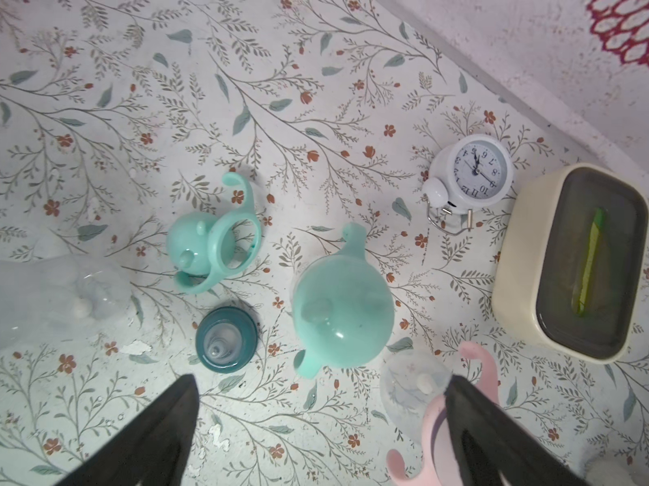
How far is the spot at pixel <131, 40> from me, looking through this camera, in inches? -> About 13.3 in from the camera.
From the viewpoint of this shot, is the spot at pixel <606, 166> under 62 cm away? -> yep
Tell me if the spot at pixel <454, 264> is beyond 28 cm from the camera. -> yep
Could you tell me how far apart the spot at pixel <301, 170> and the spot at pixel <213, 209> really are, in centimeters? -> About 11.7 cm.
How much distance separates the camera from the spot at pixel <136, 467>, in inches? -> 2.8 in from the camera.
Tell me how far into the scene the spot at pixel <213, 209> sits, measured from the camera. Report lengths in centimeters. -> It's roughly 33.1 cm from the lens.
